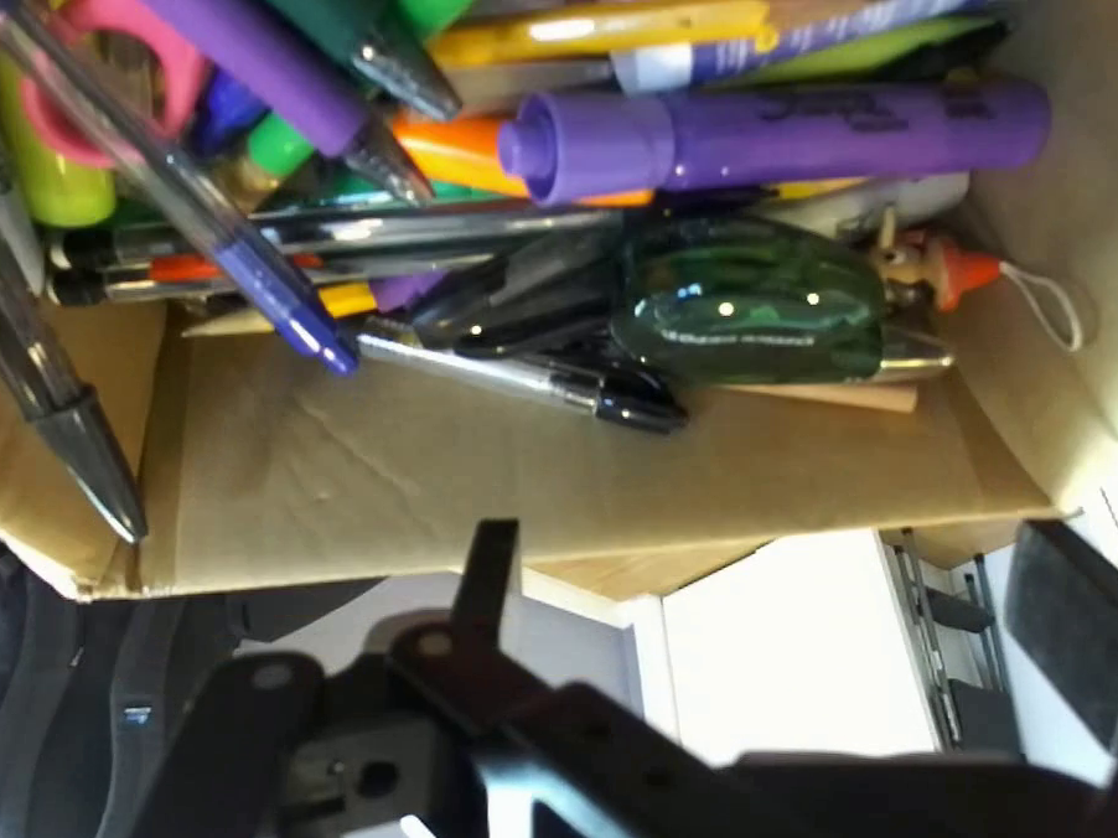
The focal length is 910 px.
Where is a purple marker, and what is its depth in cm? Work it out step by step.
Pixel: (594, 144)
Endpoints: (773, 89), (776, 181)
Size in the image = sqrt((776 - 773)^2 + (181 - 89)^2) = 92 px
Physical size: about 1.6 cm
Depth = focal length * physical size / size in the image = 910 * 1.6 / 92 = 15.8 cm
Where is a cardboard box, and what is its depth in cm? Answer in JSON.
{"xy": [319, 479], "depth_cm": 21.1}
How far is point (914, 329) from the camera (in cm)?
22.2
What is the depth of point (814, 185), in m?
0.192
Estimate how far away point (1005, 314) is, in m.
0.210
